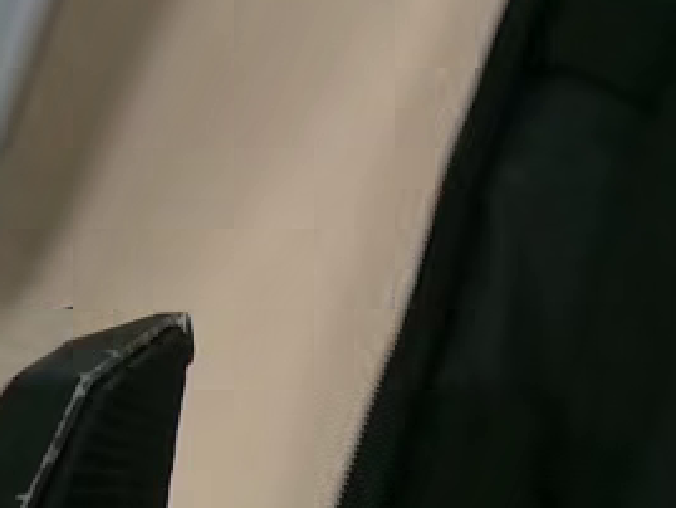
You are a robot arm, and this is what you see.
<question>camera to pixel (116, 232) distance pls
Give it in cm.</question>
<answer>26 cm</answer>
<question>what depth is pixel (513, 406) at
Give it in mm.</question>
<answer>234 mm</answer>
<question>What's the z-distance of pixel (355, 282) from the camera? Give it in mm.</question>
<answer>257 mm</answer>
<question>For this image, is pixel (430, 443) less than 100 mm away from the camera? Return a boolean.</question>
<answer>false</answer>
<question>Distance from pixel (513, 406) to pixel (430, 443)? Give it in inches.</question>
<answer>1 in</answer>
